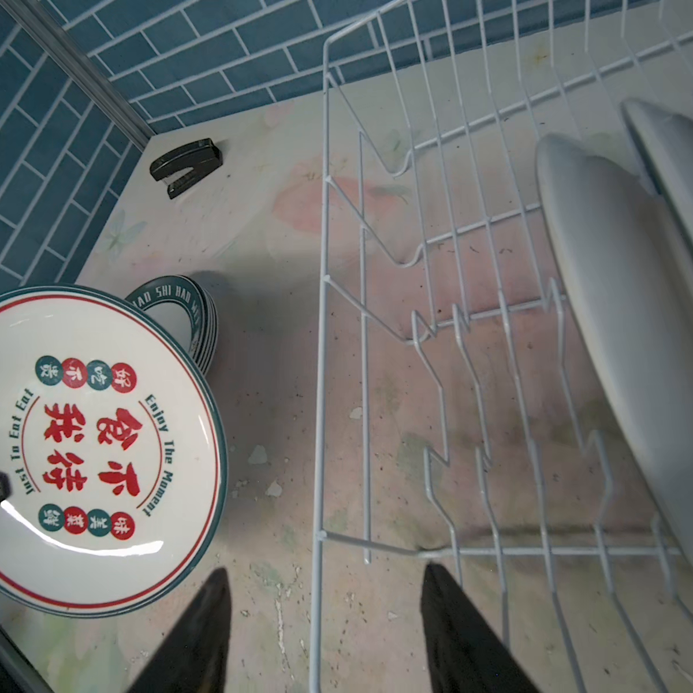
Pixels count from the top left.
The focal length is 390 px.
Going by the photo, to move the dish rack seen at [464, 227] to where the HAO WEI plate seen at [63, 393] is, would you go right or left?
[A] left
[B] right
A
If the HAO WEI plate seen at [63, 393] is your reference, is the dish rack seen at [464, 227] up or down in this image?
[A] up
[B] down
A
